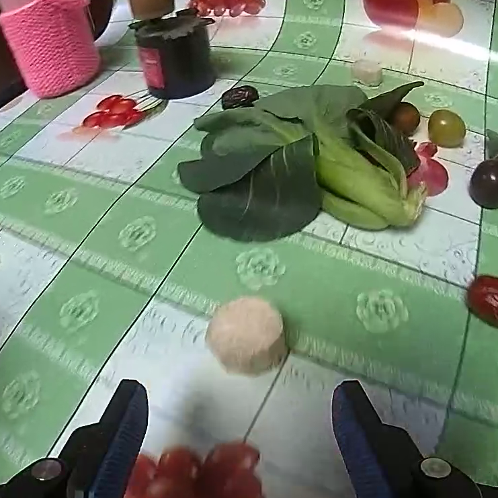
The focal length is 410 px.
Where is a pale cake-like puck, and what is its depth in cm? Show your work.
Pixel: (246, 333)
Endpoints: (227, 302), (269, 370)
Size in pixels = √((269 − 227)² + (370 − 302)²) = 80 px
True size ≈ 3.0 cm
Distance from the camera = focal length × true size / size in pixels = 410 × 3.0 / 80 = 15.4 cm
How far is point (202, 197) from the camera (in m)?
0.217
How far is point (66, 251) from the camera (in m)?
0.211
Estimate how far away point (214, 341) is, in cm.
15.1
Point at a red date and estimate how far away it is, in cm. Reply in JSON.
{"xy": [495, 300], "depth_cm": 14.7}
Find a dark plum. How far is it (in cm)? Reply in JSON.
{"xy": [490, 182], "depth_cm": 18.7}
